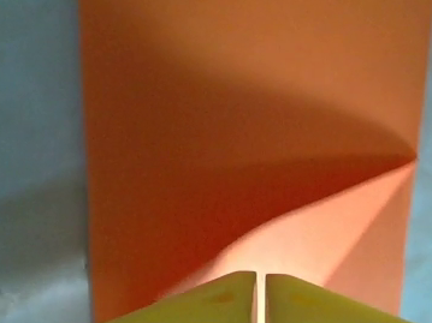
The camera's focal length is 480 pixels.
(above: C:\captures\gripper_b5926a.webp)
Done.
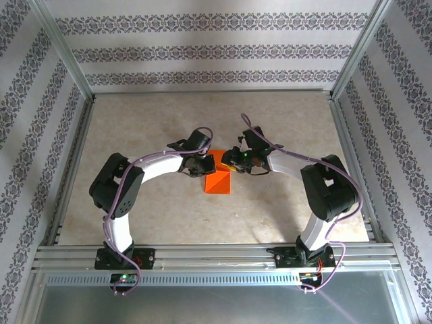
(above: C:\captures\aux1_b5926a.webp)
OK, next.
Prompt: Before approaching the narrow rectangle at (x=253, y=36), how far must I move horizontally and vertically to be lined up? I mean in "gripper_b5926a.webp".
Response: left: 2 millimetres, then up: 41 millimetres

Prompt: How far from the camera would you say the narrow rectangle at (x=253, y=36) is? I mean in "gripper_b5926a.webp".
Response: roughly 112 millimetres

